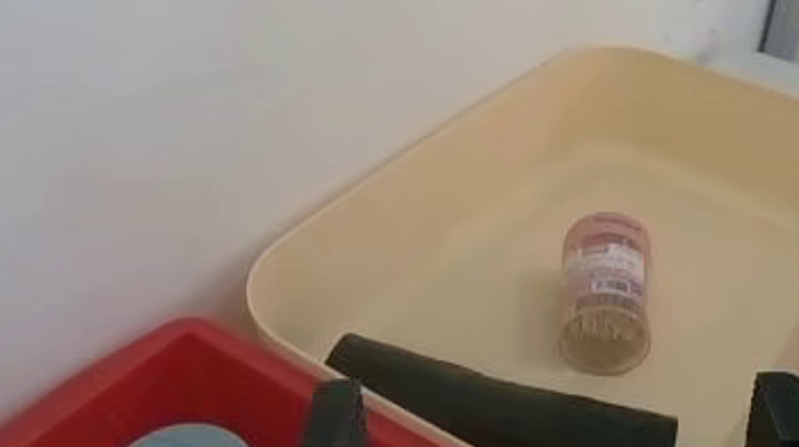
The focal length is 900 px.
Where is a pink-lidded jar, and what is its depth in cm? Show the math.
Position in the image: (606, 338)
Edge pixels: (562, 293), (647, 293)
Size in pixels = 647 - 562 = 85 px
Real size: about 4.6 cm
Depth = focal length * real size / size in pixels = 900 * 4.6 / 85 = 48.7 cm
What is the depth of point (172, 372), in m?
0.376
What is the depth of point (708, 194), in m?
0.629
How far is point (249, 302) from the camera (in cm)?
37.9
